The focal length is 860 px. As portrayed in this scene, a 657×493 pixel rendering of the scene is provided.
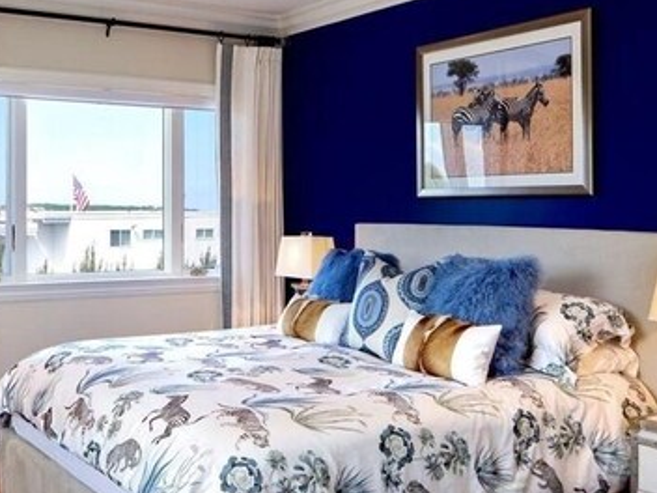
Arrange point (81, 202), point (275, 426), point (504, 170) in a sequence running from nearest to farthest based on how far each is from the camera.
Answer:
point (275, 426), point (504, 170), point (81, 202)

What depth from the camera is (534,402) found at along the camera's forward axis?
302cm

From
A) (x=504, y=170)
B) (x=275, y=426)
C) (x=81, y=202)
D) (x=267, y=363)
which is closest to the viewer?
(x=275, y=426)

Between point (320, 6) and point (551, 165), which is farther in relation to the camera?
point (320, 6)

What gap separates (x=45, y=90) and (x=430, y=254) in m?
2.33

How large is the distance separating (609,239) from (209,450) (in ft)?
6.76

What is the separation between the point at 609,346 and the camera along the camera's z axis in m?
3.47

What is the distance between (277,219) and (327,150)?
60 cm

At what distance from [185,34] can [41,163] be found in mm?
1199

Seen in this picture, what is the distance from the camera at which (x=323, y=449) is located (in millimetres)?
2433

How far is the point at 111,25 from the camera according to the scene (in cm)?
494

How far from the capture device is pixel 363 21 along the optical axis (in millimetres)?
5046

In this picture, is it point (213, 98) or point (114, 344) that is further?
point (213, 98)

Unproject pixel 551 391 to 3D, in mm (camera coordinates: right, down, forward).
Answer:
(781, 513, 3126)

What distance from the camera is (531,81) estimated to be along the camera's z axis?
13.3 feet

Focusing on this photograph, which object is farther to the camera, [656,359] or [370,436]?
[656,359]

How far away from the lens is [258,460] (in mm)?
2303

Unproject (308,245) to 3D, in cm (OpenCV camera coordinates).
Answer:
(-12, 0, 494)

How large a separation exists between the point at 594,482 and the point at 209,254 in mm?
3069

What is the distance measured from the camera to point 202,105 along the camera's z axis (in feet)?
17.6

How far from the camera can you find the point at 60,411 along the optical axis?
307 cm

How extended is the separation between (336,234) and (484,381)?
2.26 m

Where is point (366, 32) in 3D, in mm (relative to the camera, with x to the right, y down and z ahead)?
(210, -1223, 5022)
